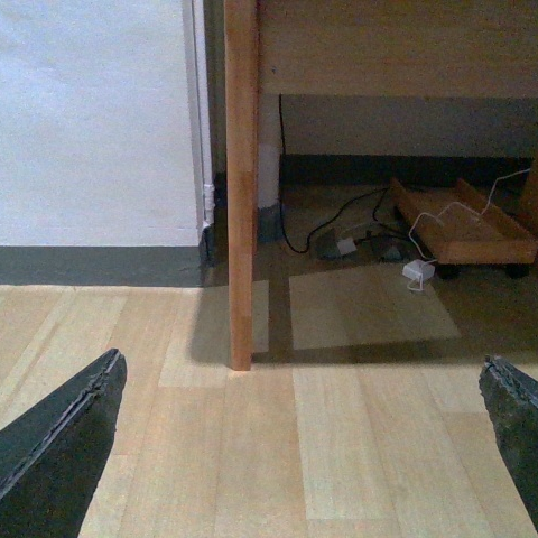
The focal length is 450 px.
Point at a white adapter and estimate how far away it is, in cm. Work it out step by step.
Location: (418, 271)
Opposite edges: (405, 266), (431, 275)
Size in pixels = √((431 - 405)² + (275 - 266)²) = 28 px
Real size ≈ 6.7 cm
Depth = focal length · real size / size in pixels = 450 · 6.7 / 28 = 107.7 cm
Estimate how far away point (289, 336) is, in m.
0.917
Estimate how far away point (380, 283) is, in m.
1.094
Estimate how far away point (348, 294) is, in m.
1.050
